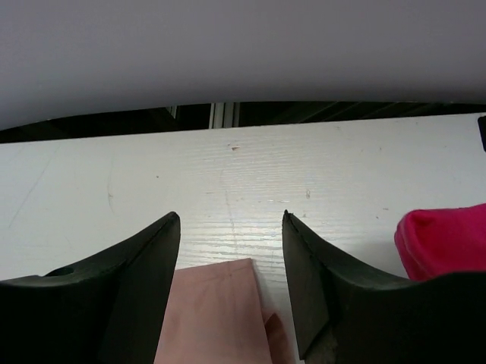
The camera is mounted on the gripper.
- How far are the tips of the gripper jaws from the pink cloth at pixel [439, 242] in centimeters? Roughly is fine.
- approx 9 cm
